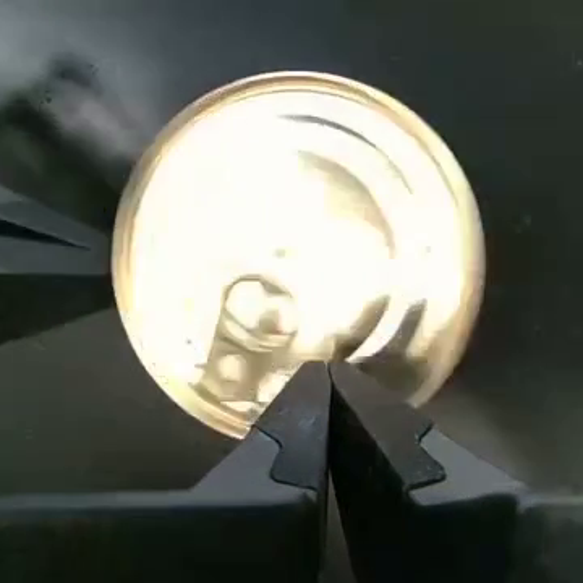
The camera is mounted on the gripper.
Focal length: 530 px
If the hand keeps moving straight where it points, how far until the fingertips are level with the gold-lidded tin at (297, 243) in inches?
~0.8in
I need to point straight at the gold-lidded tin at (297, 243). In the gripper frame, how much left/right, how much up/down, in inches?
left: 0.2in / up: 0.9in
